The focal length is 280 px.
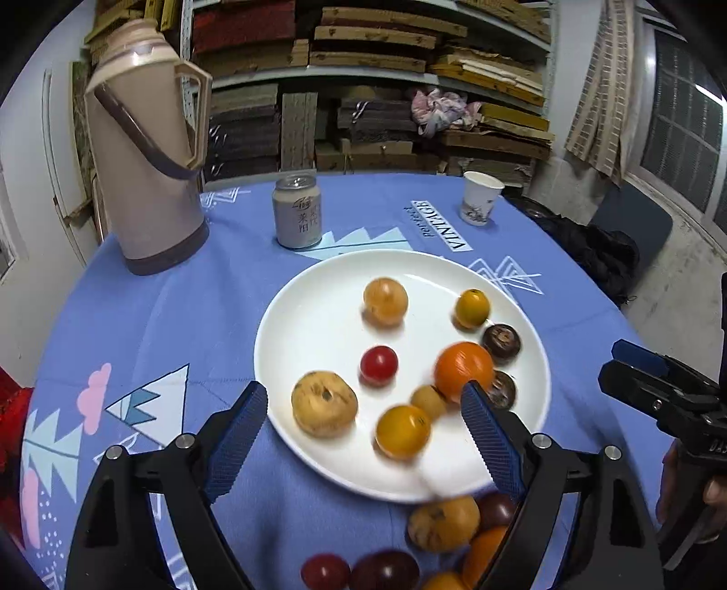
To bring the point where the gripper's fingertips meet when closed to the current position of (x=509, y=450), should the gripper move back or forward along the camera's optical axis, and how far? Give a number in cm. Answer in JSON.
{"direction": "back", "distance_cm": 6.3}

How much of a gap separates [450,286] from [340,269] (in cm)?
12.6

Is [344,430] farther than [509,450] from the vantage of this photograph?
Yes

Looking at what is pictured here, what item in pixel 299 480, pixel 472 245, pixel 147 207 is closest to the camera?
pixel 299 480

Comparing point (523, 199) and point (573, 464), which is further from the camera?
point (523, 199)

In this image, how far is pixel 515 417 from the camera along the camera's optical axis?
0.081 meters

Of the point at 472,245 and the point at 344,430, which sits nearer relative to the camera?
the point at 344,430

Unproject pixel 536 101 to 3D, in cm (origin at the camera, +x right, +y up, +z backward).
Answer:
(96.5, 116.4, -101.4)

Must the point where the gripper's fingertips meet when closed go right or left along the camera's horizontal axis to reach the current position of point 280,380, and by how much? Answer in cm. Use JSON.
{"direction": "left", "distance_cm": 6.5}

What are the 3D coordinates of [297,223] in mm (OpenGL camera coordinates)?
(-86, 110, -340)

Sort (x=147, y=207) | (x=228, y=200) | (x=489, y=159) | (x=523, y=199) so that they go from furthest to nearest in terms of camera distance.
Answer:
(x=523, y=199)
(x=489, y=159)
(x=228, y=200)
(x=147, y=207)

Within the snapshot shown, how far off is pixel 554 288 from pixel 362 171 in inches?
44.53

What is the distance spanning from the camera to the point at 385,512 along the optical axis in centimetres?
15.8

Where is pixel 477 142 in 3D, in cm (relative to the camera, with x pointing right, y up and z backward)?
(55.8, 82.3, -112.3)

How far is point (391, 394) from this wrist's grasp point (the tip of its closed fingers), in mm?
101

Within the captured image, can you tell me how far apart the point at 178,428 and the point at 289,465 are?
0.104 metres

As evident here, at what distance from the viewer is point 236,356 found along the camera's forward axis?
0.241 m

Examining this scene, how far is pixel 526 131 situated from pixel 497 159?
0.822 feet

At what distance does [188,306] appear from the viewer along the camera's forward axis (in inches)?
11.11

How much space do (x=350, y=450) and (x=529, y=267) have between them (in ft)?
1.217

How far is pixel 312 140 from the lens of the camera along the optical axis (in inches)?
44.87

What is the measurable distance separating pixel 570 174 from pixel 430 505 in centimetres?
177.0

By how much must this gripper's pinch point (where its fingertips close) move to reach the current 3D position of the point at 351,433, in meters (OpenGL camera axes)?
(-0.010, -0.057, -0.063)

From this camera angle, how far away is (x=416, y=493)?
0.463ft

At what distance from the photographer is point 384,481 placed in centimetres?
15.8

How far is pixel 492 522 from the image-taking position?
0.129 metres

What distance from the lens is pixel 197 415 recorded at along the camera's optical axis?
0.196 metres
